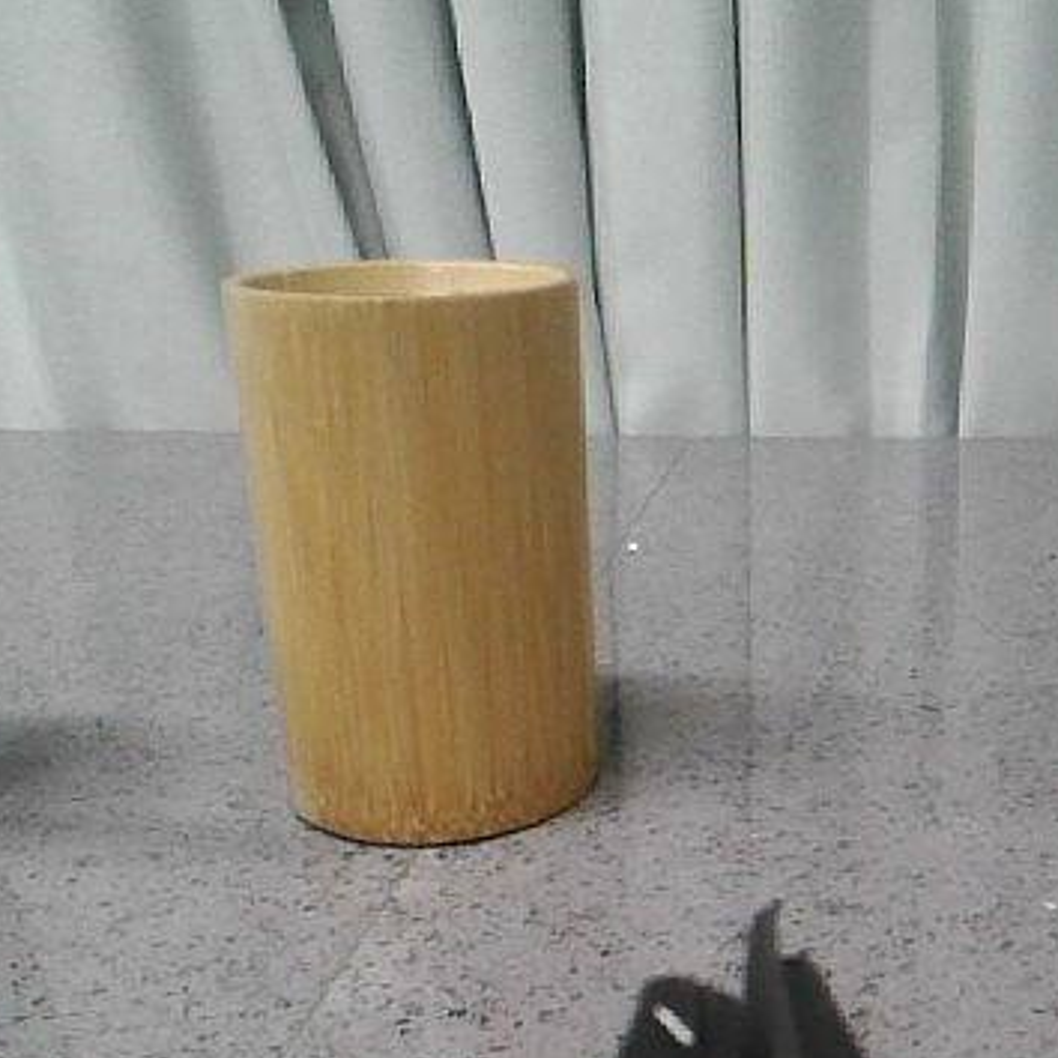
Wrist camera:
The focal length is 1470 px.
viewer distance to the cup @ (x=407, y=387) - 12.3 inches
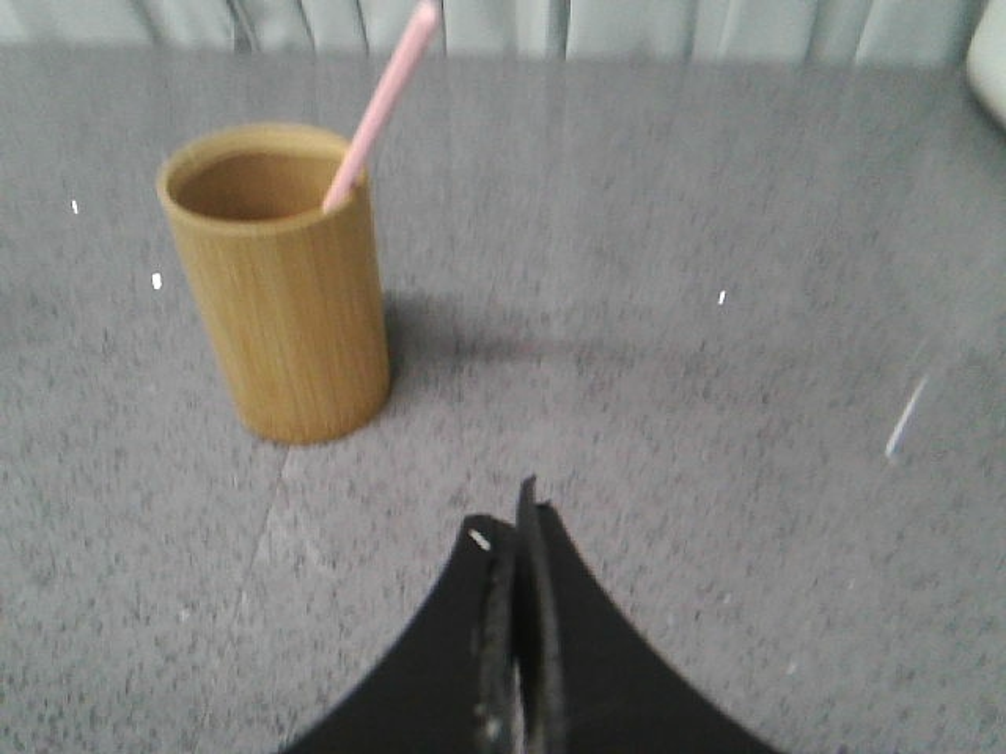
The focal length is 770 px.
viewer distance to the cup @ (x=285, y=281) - 12.1 inches
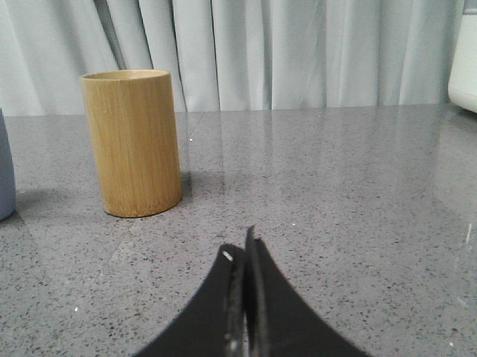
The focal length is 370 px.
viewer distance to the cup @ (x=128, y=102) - 12.1 inches
